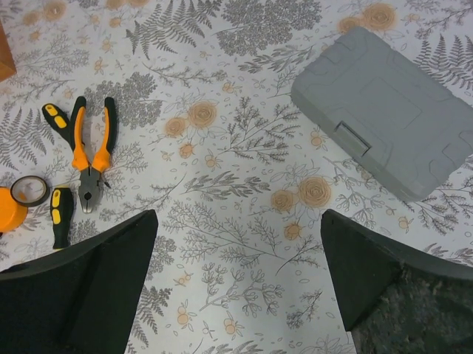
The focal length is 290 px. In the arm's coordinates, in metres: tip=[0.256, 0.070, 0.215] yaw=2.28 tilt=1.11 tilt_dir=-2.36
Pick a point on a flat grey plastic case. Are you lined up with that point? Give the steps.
Flat grey plastic case: at (384, 110)
Where the gripper would land if it went straight down: (262, 235)
Offset right in the image: about 0.140 m
Offset up in the image: about 0.134 m
Image right, in the arm's axes = (cos(yaw), sin(yaw)) = (cos(2.28), sin(2.28)) = (-0.651, 0.759)
Image up, in the arm's axes = (-sin(yaw), cos(yaw)) = (-0.759, -0.651)
Move = offset right * image right + offset up * image up = 0.140 * (-0.651, 0.759) + 0.134 * (-0.759, -0.651) = (-0.193, 0.019) m
Target = tip + move = (0.256, 0.070) + (-0.193, 0.019) = (0.063, 0.089) m
Length of the move = sqrt((-0.193)^2 + 0.019^2) = 0.194 m
Lined up (within 0.02 m)? 0.194 >= 0.02, so no
